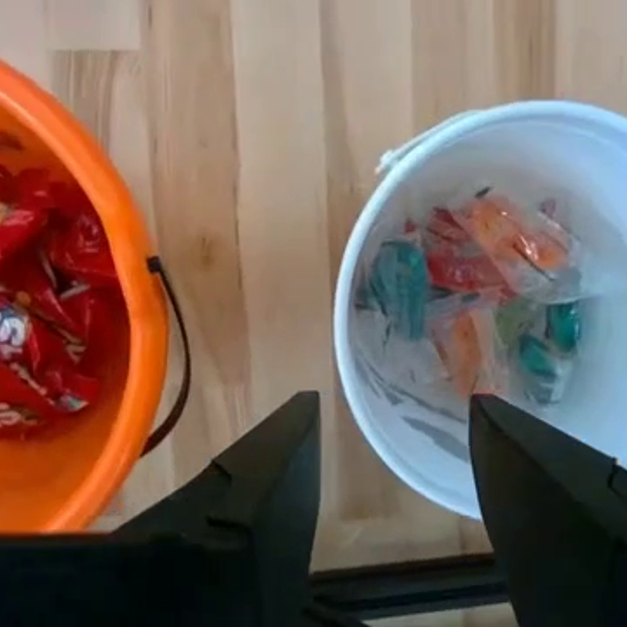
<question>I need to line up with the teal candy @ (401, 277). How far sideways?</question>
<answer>1.4 cm right.</answer>
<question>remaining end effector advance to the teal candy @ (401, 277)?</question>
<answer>14.9 cm.</answer>
